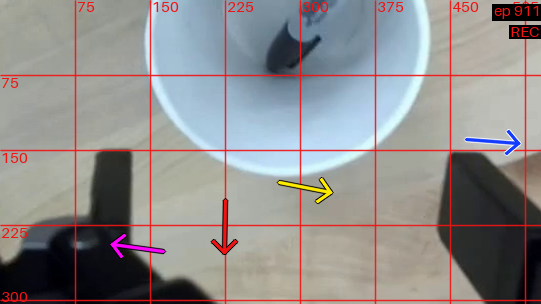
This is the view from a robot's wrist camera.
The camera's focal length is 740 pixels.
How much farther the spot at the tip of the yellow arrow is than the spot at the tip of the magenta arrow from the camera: 24 cm.
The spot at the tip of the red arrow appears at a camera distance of 37 cm.
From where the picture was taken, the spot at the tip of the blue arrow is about 35 cm away.
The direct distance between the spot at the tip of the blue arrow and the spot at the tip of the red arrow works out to 14 cm.
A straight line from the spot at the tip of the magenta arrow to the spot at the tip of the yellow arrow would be 25 cm long.
